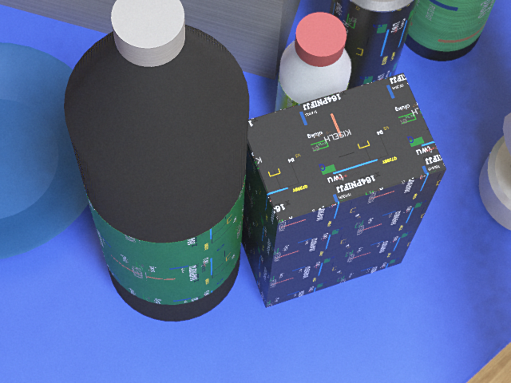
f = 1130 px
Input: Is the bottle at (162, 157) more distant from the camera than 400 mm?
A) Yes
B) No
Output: A
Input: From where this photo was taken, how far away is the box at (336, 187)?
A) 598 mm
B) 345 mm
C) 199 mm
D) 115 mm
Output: A
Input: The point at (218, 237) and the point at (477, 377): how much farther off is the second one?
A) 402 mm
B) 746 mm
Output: B
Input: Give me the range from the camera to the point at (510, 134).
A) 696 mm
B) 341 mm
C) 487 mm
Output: A
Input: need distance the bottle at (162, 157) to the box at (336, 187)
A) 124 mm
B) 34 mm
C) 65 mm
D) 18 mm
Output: A
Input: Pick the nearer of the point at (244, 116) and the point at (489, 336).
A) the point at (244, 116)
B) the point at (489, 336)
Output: A
